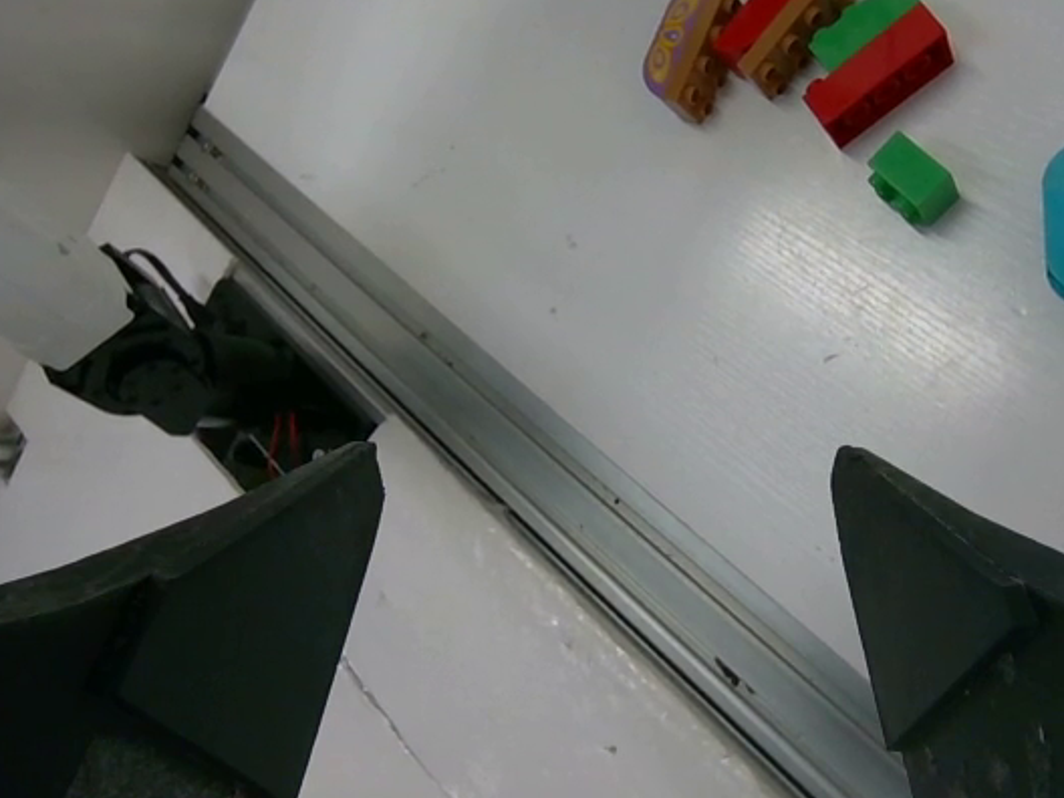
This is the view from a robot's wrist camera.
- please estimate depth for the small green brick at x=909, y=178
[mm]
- 335 millimeters
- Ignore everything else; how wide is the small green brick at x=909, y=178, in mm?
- 25 millimeters
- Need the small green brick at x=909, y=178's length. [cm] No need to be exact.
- 4 centimeters
